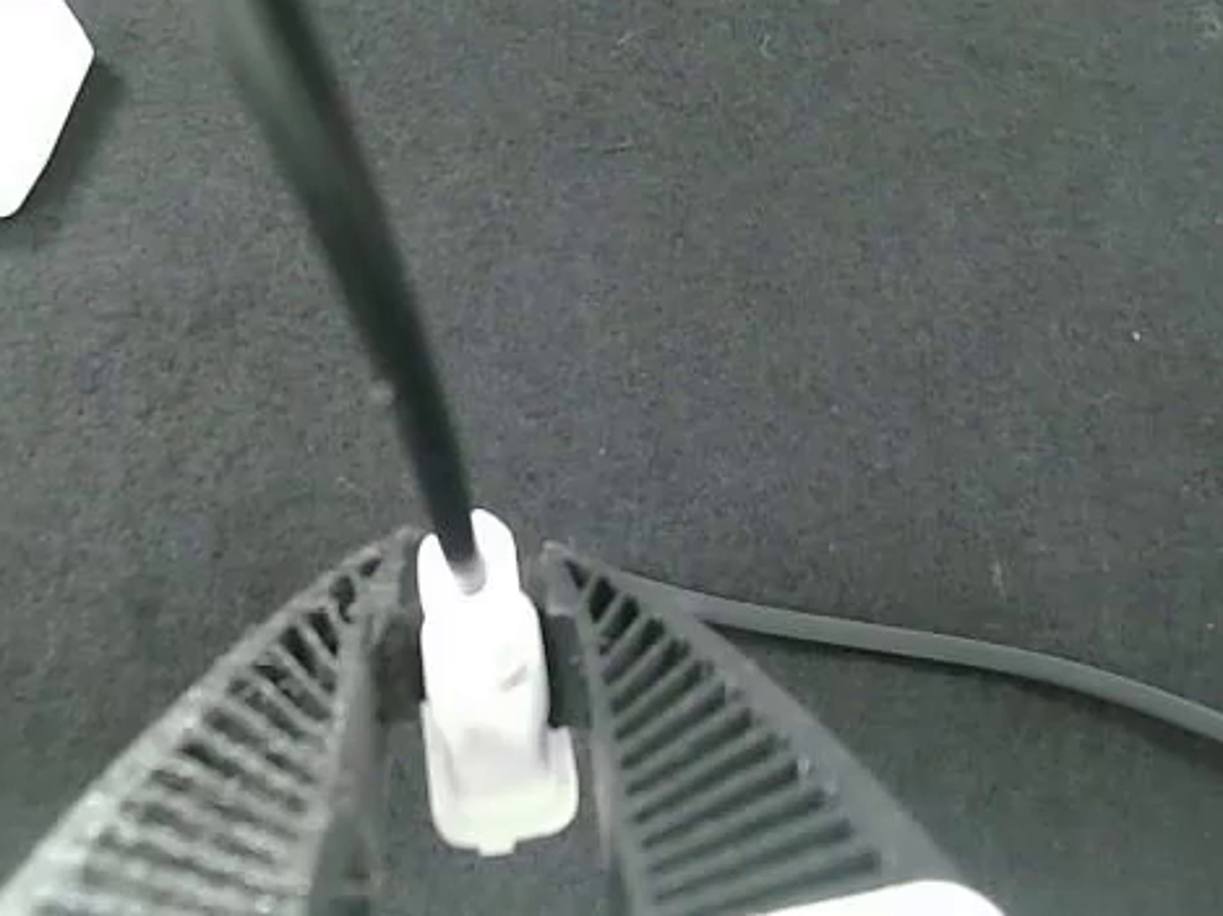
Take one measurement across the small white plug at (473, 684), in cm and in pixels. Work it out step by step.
Real size ≈ 1.2 cm
Opposite edges: (427, 691), (546, 674)
Apparent size = √((546 − 427)² + (691 − 674)²) = 120 px
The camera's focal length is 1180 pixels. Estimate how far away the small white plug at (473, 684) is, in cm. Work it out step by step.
Distance from the camera = focal length × real size ÷ apparent size = 1180 × 1.2 ÷ 120 = 11.8 cm
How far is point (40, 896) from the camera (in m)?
0.082
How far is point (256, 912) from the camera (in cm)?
8.2
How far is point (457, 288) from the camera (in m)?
0.240
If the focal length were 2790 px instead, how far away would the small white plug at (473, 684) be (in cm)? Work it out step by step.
Distance from the camera = focal length × real size ÷ apparent size = 2790 × 1.2 ÷ 120 = 27.9 cm
